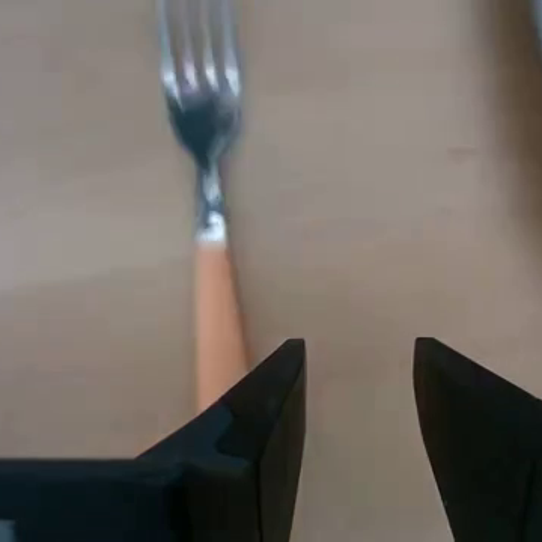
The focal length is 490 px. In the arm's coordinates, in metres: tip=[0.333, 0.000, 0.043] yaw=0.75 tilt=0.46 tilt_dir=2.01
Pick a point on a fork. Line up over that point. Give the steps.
Fork: at (210, 179)
Spot straight below the gripper: (312, 346)
Offset right in the picture ~ -0.035 m
Offset up in the picture ~ 0.056 m
Picture right, in the arm's axes = (cos(yaw), sin(yaw)) = (cos(0.75), sin(0.75)) = (0.732, 0.682)
Picture up, in the arm's axes = (-sin(yaw), cos(yaw)) = (-0.682, 0.732)
Move = offset right * picture right + offset up * picture up = -0.035 * (0.732, 0.682) + 0.056 * (-0.682, 0.732) = (-0.064, 0.017) m
Goal = tip + move = (0.333, 0.000) + (-0.064, 0.017) = (0.269, 0.017) m
Distance to move = sqrt((-0.064)**2 + 0.017**2) = 0.066 m
Lined up to begin with (within 0.02 m)? 0.066 >= 0.02, so no
